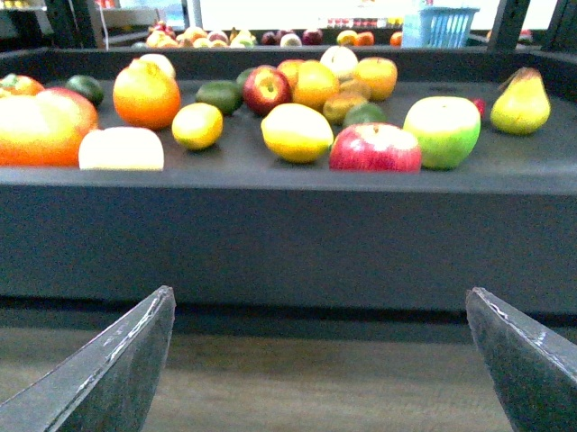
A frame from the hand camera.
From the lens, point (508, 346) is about 8 cm away.
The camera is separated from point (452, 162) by 39 cm.
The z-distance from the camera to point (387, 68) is 65 cm.
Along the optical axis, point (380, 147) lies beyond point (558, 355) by 25 cm.
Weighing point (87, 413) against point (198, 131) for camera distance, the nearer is point (87, 413).
